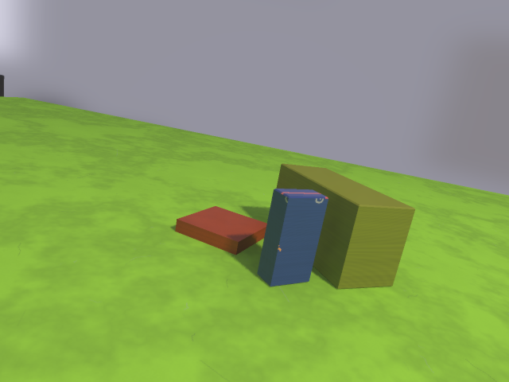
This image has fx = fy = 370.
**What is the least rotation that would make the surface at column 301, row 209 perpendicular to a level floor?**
0°

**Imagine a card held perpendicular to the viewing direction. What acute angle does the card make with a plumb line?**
14°

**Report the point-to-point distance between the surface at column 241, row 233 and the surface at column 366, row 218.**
3.5 inches

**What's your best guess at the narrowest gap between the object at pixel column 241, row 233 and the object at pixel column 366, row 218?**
0.4 inches

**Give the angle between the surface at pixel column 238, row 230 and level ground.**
0°

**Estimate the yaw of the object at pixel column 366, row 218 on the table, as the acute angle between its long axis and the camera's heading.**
25°

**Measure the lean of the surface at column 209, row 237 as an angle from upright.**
0°

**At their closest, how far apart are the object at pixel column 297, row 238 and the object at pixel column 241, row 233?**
1.1 inches

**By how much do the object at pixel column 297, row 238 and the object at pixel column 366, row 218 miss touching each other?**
0.6 inches

